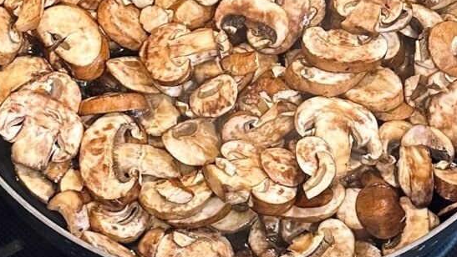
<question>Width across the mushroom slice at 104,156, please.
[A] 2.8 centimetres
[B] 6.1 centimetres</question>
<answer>A</answer>
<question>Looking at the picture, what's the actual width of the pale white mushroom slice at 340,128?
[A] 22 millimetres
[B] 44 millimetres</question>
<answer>B</answer>
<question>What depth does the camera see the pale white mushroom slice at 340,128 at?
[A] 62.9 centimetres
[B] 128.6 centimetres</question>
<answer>A</answer>
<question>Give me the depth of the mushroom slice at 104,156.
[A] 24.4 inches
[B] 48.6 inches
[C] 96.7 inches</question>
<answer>A</answer>
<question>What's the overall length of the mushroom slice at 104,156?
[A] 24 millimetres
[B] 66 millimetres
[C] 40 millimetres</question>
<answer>C</answer>
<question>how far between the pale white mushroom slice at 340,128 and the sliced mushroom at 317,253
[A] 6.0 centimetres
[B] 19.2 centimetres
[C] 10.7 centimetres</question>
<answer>A</answer>
